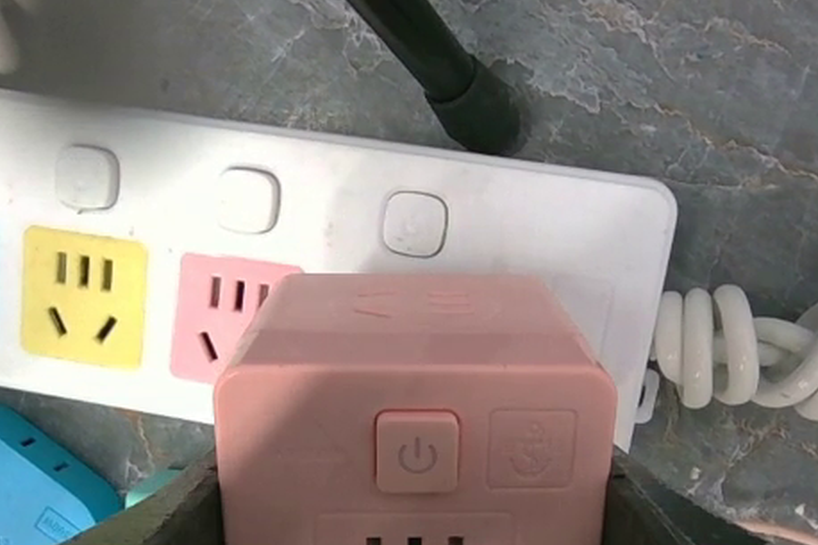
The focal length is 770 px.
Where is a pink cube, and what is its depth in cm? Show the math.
Pixel: (415, 397)
Endpoints: (222, 485), (604, 485)
Size in the image = 604 - 222 = 382 px
Physical size ≈ 5.7 cm
Depth = focal length × physical size / size in the image = 770 × 5.7 / 382 = 11.5 cm
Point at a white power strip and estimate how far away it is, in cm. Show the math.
Pixel: (184, 186)
Endpoints: (135, 410), (176, 116)
Size in the image = √((176 - 135)² + (410 - 116)²) = 297 px
Physical size ≈ 7.6 cm
Depth = focal length × physical size / size in the image = 770 × 7.6 / 297 = 19.7 cm
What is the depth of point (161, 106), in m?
0.217
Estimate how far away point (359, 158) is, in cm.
18.4
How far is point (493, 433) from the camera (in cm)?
11.2
